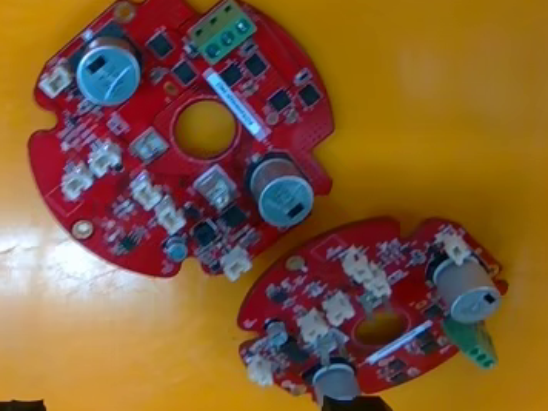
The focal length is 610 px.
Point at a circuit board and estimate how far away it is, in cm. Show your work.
Pixel: (114, 167)
Opposite edges: (71, 235), (289, 35)
Size in the image = sqrt((289 - 71)^2 + (235 - 35)^2) = 296 px
Actual size: about 9.4 cm
Depth = focal length * actual size / size in the image = 610 * 9.4 / 296 = 19.4 cm
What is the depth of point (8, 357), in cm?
23.3
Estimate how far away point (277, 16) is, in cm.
17.1
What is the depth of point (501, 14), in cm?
17.0
